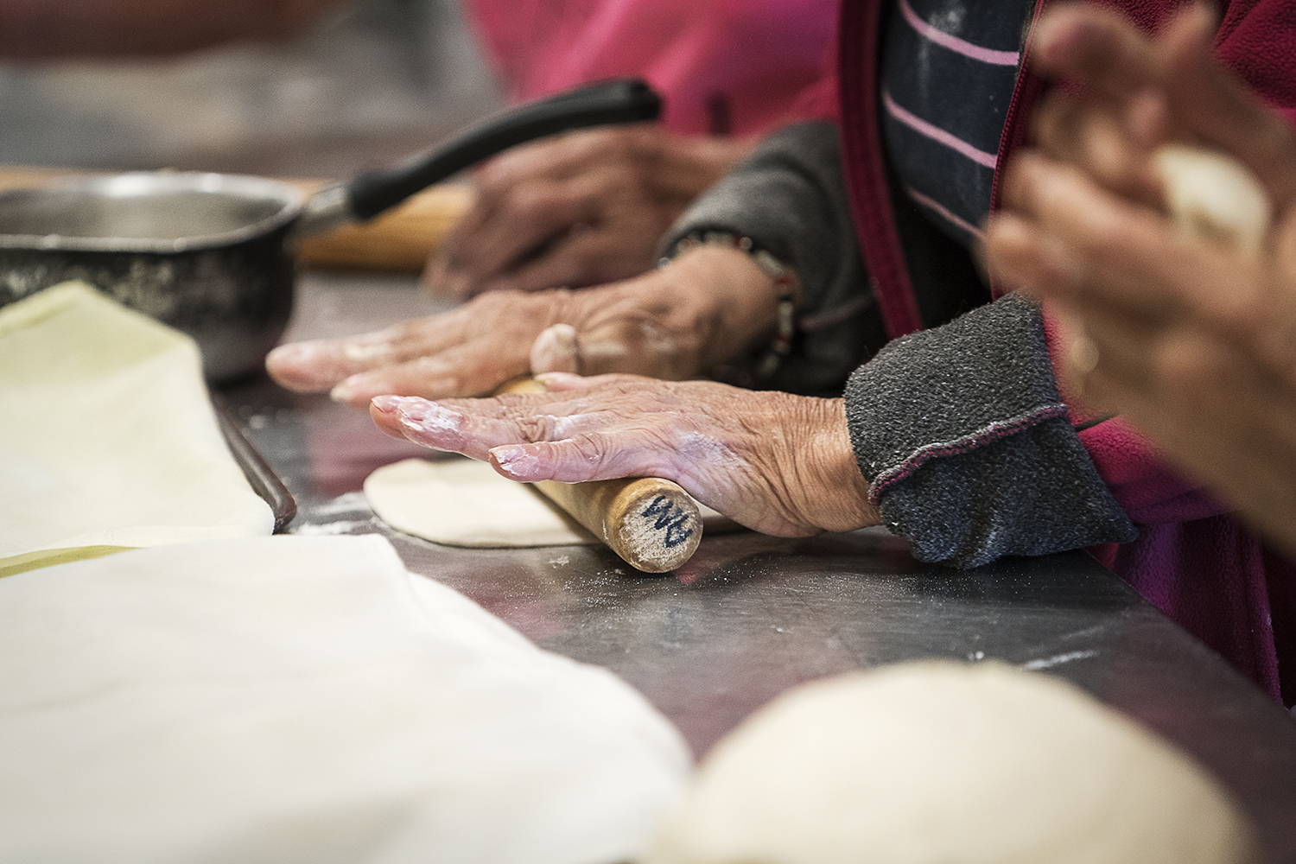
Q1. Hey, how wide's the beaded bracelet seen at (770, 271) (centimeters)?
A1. I'd put it at 6.1 cm.

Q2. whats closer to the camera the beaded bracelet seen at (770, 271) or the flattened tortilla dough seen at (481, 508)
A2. The flattened tortilla dough is closer to the camera.

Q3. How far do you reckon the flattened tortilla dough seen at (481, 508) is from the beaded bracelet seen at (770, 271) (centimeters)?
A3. approx 18.6 cm

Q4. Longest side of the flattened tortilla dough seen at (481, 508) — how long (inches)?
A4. Probably 5.1 in.

